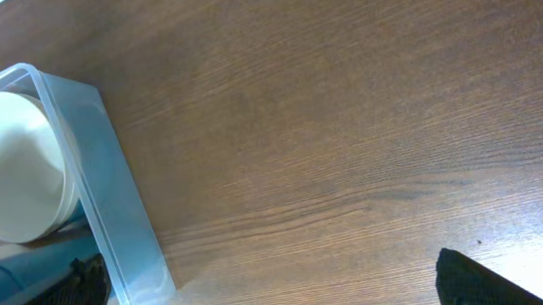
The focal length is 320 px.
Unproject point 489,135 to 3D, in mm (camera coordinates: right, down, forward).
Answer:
(208, -16, 310)

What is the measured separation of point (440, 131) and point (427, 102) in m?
0.03

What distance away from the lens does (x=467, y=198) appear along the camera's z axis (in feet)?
1.04

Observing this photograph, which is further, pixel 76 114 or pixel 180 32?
pixel 180 32

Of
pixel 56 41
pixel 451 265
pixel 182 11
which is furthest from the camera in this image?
pixel 56 41

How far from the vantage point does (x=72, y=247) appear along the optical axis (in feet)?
1.12

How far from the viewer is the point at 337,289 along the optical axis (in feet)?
1.17

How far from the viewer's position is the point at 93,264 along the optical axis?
91 mm

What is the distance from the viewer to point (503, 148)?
30.8cm

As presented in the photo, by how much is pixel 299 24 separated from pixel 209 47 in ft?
0.35

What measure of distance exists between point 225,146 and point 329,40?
0.540ft

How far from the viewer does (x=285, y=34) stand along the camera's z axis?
1.154 feet

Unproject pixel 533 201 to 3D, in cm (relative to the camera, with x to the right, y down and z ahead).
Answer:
(24.5, 4.6, 30.5)

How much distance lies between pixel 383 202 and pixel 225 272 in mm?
203

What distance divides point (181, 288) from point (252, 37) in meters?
0.32

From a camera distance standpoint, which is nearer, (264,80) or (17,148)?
(264,80)

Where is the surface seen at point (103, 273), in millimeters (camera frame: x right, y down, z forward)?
(-51, 37, 96)

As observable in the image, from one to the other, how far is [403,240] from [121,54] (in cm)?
39.9

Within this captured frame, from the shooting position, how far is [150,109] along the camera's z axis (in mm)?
400

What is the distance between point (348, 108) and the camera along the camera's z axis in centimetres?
34.1

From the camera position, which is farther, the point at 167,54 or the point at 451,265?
the point at 167,54

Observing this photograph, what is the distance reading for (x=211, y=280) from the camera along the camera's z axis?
395 mm

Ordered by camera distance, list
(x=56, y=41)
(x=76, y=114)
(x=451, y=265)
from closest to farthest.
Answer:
(x=451, y=265) → (x=76, y=114) → (x=56, y=41)
